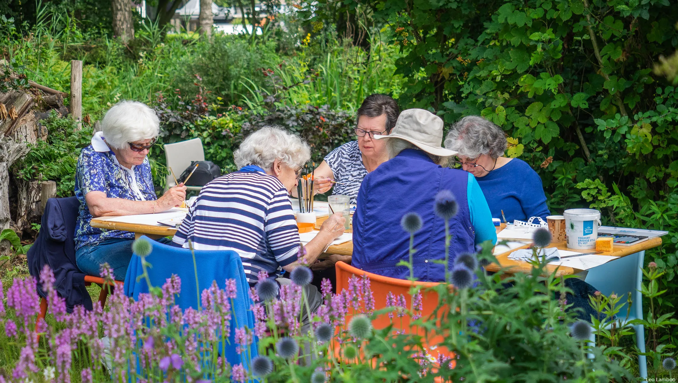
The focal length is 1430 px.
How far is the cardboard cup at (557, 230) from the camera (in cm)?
429.7
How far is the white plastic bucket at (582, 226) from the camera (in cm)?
419.2
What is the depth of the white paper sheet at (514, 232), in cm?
440.4
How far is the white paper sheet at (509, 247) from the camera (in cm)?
424.3
